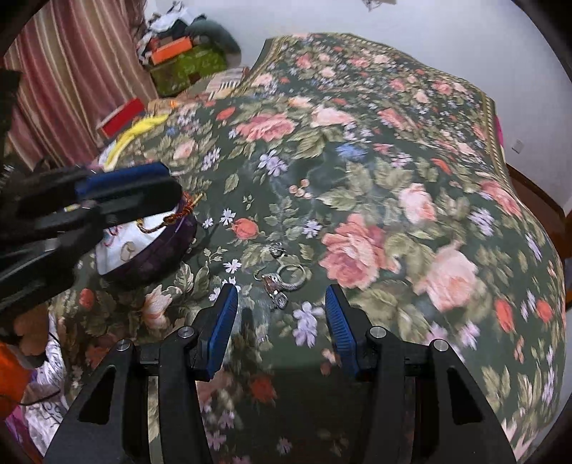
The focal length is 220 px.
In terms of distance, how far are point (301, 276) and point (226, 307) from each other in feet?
0.223

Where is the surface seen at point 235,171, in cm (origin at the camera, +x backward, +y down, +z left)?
(-19.4, -5.9, 4.0)

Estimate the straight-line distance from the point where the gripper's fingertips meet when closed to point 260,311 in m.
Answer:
0.025

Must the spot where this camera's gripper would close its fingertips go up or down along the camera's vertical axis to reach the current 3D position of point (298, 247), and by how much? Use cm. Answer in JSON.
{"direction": "up", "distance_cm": 2.8}

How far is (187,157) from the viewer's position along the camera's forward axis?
23.0 centimetres

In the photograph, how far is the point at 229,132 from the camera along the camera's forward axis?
0.220 metres

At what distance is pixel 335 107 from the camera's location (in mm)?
230

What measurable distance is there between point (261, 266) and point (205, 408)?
0.112 m

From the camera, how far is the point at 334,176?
0.579 ft

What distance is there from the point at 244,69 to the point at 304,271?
1.063m

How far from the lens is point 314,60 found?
462mm

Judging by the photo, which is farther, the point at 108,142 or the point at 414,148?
the point at 108,142

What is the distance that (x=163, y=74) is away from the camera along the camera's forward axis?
1118mm

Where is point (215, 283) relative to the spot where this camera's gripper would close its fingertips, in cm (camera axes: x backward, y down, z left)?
(-2.7, -0.2, 4.8)

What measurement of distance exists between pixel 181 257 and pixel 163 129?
244 millimetres

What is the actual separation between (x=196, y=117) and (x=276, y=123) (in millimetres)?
153

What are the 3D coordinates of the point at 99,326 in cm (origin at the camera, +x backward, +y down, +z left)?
(-13.7, 8.1, 16.0)

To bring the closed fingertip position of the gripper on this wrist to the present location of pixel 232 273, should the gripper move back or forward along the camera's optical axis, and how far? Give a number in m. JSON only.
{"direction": "forward", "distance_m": 0.031}

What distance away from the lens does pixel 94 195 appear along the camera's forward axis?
7.3 centimetres

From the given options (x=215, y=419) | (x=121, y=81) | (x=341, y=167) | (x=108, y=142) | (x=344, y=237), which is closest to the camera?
(x=215, y=419)

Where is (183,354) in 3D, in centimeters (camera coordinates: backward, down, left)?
(-6.4, 4.1, 3.3)

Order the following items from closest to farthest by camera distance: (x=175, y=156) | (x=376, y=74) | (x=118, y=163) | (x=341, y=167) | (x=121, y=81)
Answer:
(x=341, y=167) → (x=175, y=156) → (x=118, y=163) → (x=376, y=74) → (x=121, y=81)

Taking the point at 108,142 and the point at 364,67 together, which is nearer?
the point at 364,67

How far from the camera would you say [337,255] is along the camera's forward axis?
151mm

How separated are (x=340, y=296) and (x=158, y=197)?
0.101 m

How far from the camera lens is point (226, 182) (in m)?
0.193

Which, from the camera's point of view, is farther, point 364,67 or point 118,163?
point 364,67
